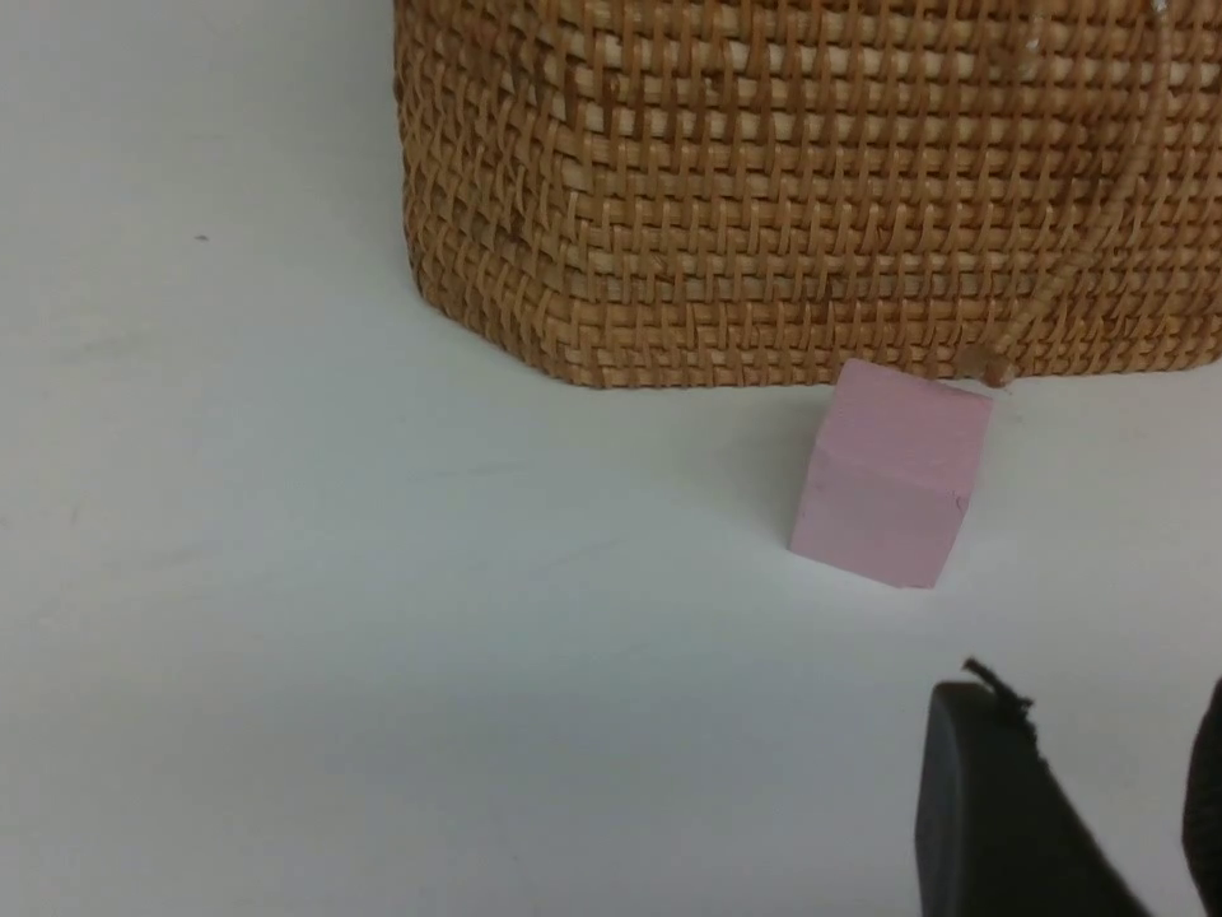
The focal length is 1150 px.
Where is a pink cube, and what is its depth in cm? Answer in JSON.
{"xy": [901, 431], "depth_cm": 25.1}
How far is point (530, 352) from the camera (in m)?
0.300
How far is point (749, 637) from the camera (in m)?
0.252
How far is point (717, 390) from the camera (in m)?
0.308
